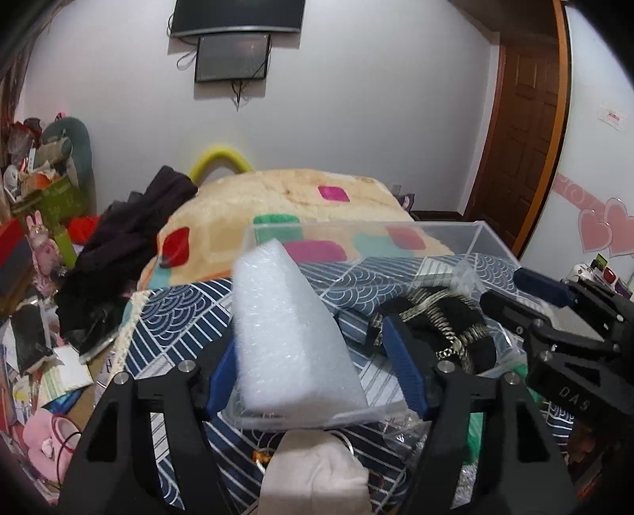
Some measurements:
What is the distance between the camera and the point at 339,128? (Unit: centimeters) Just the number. 139.6
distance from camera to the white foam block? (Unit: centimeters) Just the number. 8.8
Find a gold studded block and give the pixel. no gold studded block in view
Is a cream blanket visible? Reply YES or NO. YES
